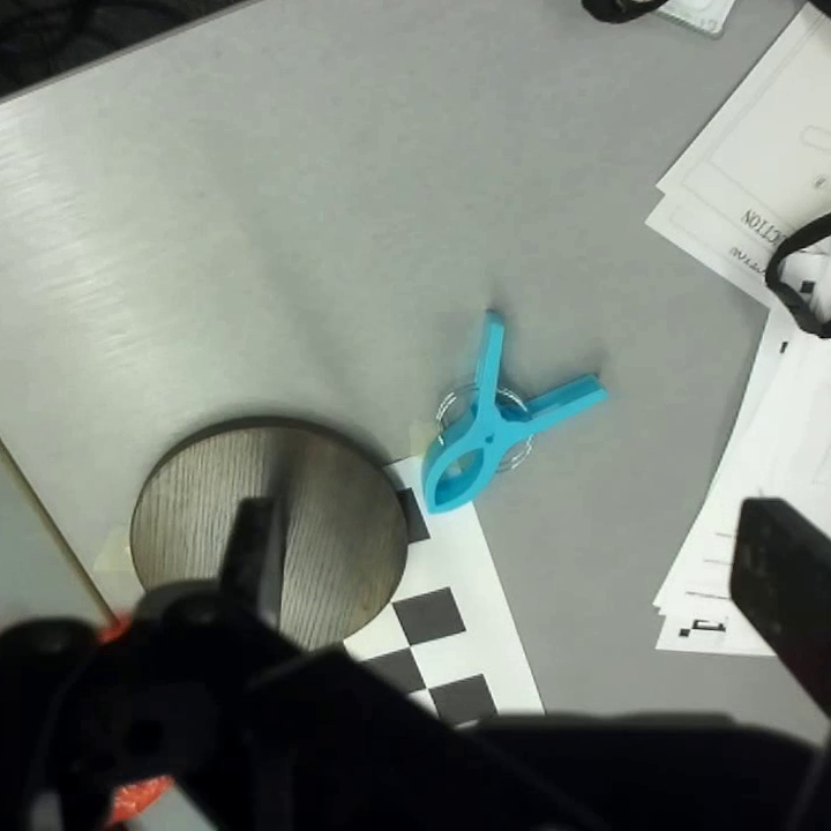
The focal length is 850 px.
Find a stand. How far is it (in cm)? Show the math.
Pixel: (341, 531)
Edge pixels: (148, 477), (404, 569)
Apparent span = sqrt((404 - 148)^2 + (569 - 477)^2) = 272 px
Real span: about 16.3 cm
Distance from the camera = focal length * real span / apparent span = 850 * 16.3 / 272 = 50.9 cm
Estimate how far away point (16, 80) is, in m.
1.136
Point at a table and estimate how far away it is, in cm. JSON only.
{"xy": [450, 196], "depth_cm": 43.0}
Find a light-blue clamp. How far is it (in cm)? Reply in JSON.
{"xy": [487, 431], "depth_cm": 46.7}
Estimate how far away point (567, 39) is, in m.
0.397
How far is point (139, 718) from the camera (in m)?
0.113
